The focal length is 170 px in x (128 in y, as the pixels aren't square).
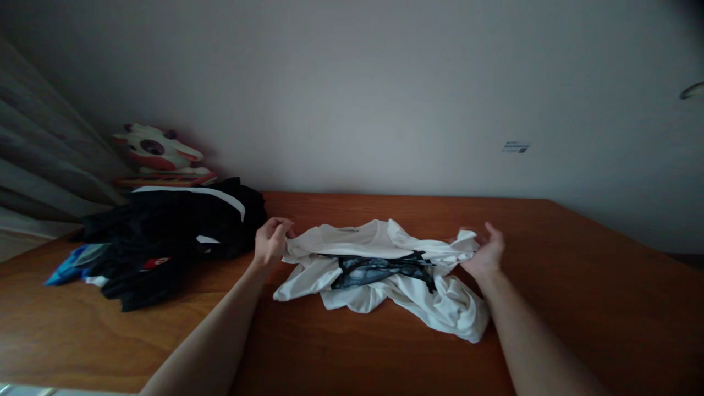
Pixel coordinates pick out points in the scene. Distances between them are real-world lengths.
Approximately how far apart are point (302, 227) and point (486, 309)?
44.4 centimetres

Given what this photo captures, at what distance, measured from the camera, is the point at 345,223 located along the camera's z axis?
52.6 centimetres

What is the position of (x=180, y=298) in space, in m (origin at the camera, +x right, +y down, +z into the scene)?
(-0.301, 0.237, 0.304)

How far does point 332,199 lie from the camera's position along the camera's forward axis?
64.4 cm

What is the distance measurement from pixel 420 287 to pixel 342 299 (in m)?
0.14

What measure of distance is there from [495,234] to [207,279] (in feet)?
1.89

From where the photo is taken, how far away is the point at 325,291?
0.32 m

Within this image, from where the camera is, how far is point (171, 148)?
22.85 inches

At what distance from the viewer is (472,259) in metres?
0.33

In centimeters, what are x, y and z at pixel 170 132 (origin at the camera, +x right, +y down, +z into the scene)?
(-59.1, -29.4, 56.7)

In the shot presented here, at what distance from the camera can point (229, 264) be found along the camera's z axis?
381mm

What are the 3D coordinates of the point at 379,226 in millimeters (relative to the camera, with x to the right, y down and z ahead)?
(89, 108, 500)

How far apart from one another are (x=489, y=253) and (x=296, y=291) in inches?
14.04

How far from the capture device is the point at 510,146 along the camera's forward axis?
0.61m

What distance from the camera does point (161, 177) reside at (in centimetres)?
65.5

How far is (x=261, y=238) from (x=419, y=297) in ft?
1.04

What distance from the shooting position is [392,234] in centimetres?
45.1

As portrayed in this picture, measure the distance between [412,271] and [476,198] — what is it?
1.858ft
